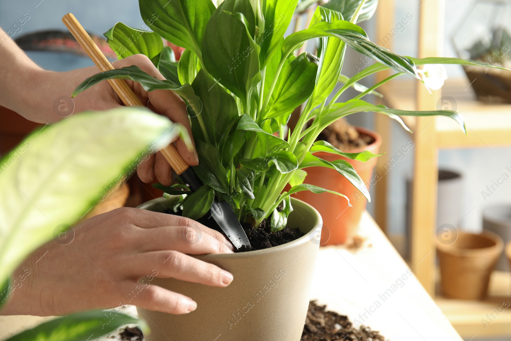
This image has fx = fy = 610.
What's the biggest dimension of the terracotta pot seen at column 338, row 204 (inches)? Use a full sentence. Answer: Based on the photo, the length of the terracotta pot seen at column 338, row 204 is estimated at 5.6 inches.
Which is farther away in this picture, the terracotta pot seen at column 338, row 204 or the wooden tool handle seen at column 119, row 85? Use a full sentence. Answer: Of the pair the terracotta pot seen at column 338, row 204 and the wooden tool handle seen at column 119, row 85, the one farther out is the terracotta pot.
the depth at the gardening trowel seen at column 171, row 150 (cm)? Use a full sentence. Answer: The range from the camera to the gardening trowel seen at column 171, row 150 is 47.4 centimetres.
